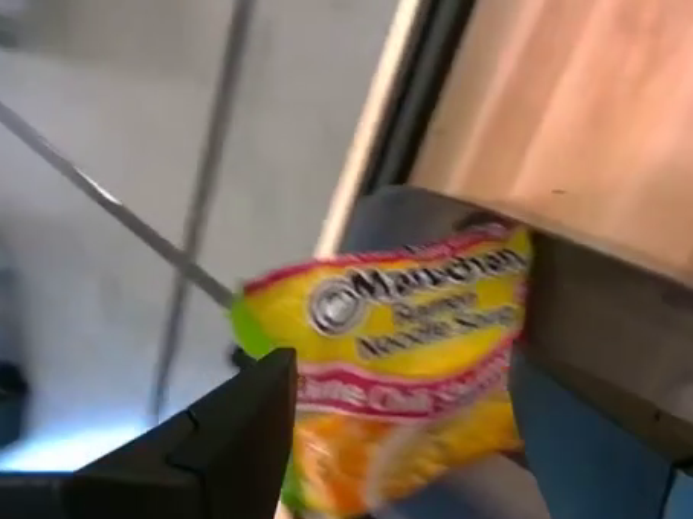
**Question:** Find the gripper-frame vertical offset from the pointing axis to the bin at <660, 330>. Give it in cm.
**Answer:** down 3.7 cm

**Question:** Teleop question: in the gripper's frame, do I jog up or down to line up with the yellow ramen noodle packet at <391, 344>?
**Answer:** down

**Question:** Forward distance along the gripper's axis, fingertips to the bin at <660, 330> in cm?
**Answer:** 9.5 cm

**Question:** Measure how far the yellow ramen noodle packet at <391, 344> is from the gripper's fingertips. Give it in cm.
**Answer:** 7.9 cm

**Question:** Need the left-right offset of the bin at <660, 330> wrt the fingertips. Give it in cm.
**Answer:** right 11.9 cm

